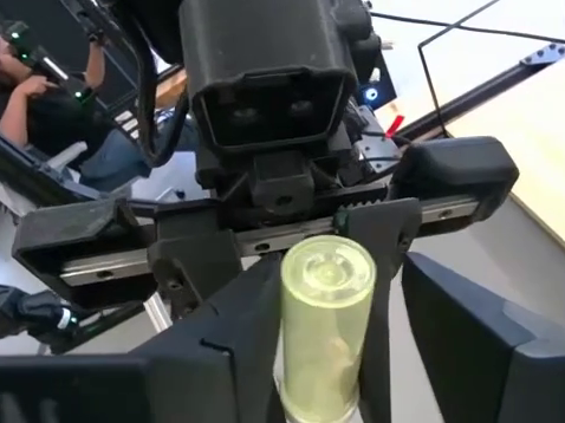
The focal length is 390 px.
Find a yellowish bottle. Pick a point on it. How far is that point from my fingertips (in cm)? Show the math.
Where the fingertips would meet: pixel (352, 275), depth ≈ 10.9 cm
Yellowish bottle: pixel (329, 271), depth ≈ 9.6 cm
Ahead = object depth − fingertip depth = 9.6 − 10.9 = -1.3 cm
Right of the fingertips ≈ -0.7 cm
Down from the fingertips ≈ -0.3 cm
Straight-line distance = √(ahead² + right² + down²) = √((-1.3)² + (-0.7)² + (-0.3)²) = 1.5 cm
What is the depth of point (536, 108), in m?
0.51
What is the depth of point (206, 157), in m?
0.14
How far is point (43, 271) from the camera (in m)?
0.13
